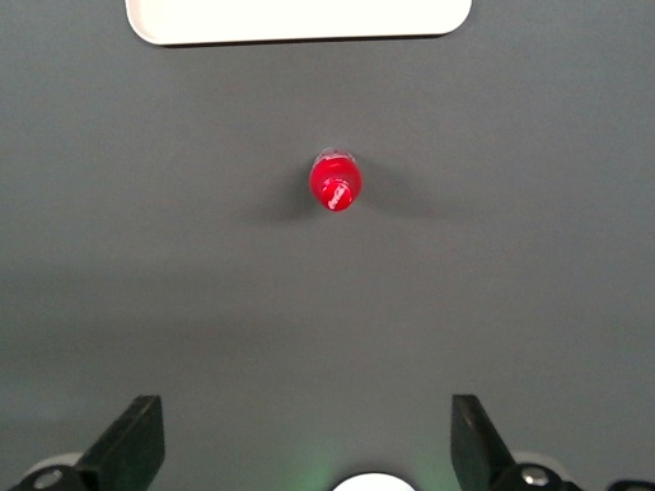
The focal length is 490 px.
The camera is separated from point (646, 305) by 636 mm.
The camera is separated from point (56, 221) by 600 mm.
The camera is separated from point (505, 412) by 676 mm.
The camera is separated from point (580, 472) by 703 mm.
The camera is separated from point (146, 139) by 574 mm.
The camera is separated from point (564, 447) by 692 mm.
